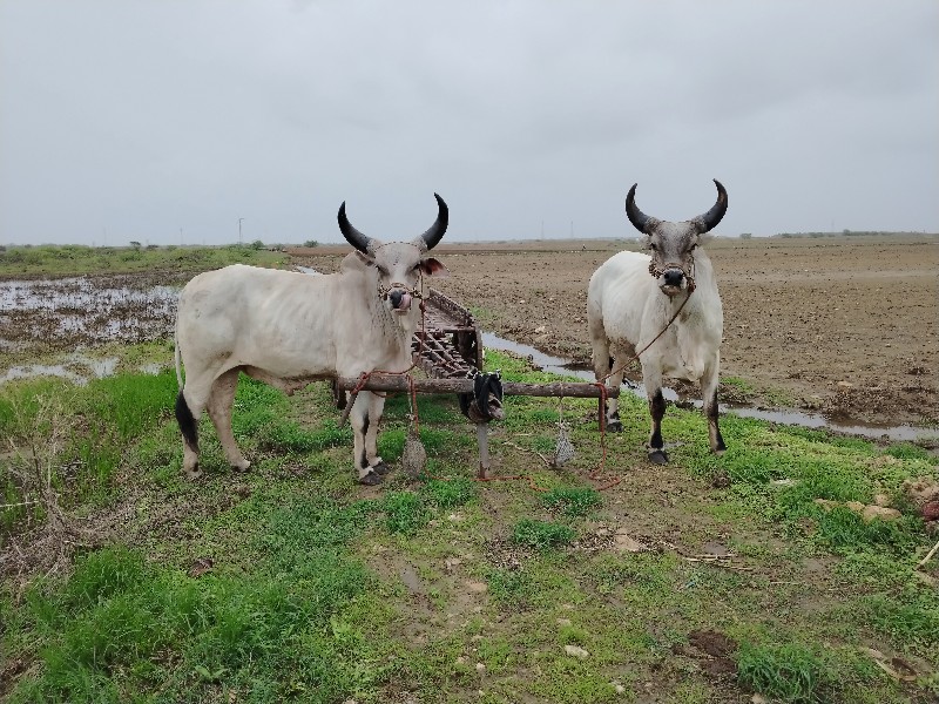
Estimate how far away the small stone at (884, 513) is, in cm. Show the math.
Edges: (862, 513), (900, 512)
Real size ≈ 28.1 cm
Apparent size = √((900 - 862)² + (513 - 512)²) = 38 px
Focal length ≈ 650 px
Depth = focal length × real size / apparent size = 650 × 28.1 / 38 = 480.7 cm
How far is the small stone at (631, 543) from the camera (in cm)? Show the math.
Edges: (615, 533), (642, 551)
Real size ≈ 23.5 cm
Apparent size = √((642 - 615)² + (551 - 533)²) = 32 px
Depth = focal length × real size / apparent size = 650 × 23.5 / 32 = 477.3 cm
